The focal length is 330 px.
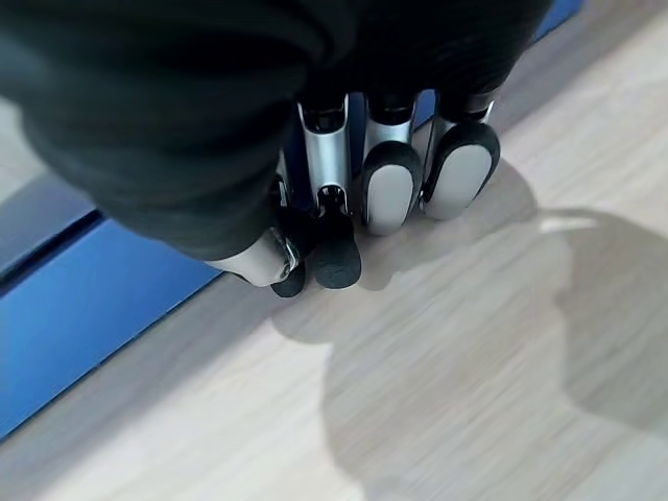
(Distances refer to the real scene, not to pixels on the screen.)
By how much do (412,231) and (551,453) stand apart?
9.1cm

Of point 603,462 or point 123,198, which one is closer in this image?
point 123,198

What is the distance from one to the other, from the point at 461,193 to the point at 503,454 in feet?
0.29

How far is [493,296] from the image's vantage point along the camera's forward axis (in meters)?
0.13

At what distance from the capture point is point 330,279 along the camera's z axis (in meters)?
0.12

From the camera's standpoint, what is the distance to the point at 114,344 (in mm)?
160

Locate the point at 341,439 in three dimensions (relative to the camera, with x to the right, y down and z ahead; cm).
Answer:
(0.9, 6.3, 12.1)

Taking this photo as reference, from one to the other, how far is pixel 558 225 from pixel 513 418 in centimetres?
7.7

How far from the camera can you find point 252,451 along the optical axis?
0.418ft

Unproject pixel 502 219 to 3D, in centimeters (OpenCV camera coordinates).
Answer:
(7.8, -1.9, 13.9)

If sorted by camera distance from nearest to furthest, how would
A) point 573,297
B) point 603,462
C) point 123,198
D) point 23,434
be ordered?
point 123,198 → point 603,462 → point 573,297 → point 23,434

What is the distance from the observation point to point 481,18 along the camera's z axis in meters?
0.07

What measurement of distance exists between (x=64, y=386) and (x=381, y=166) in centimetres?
17.6

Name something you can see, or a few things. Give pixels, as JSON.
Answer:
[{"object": "blue folder", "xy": [94, 313]}, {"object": "wooden shelf", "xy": [480, 377]}]

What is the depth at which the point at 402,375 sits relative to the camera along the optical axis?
0.12 metres

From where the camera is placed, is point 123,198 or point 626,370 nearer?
point 123,198

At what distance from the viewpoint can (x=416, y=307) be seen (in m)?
0.13

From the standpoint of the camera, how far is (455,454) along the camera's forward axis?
10.9cm
